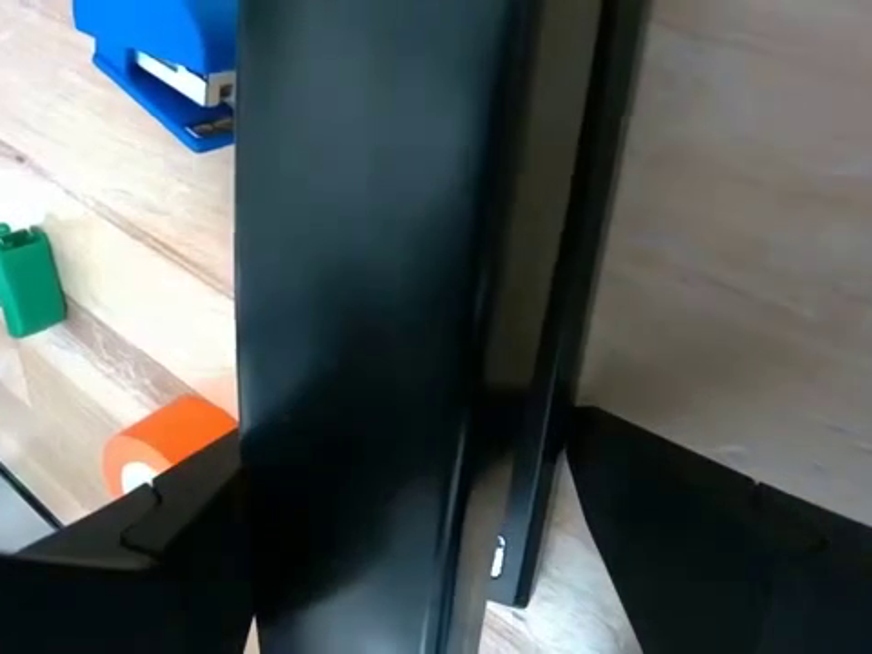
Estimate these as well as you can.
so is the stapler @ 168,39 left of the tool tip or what yes
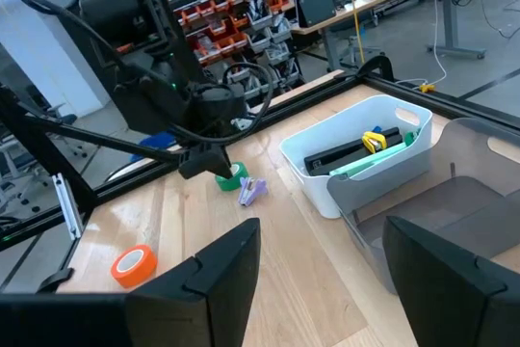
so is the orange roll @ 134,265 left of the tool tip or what yes
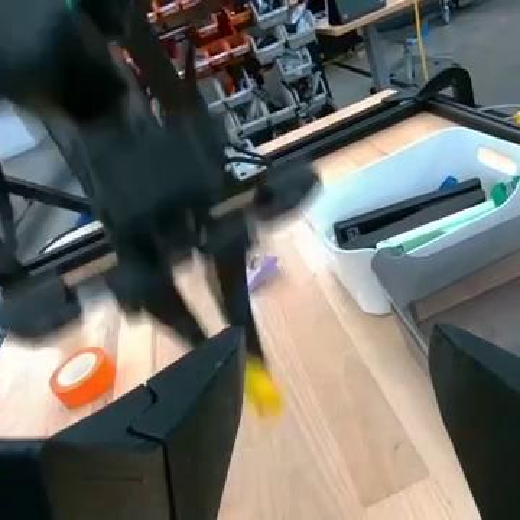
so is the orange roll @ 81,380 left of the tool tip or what yes
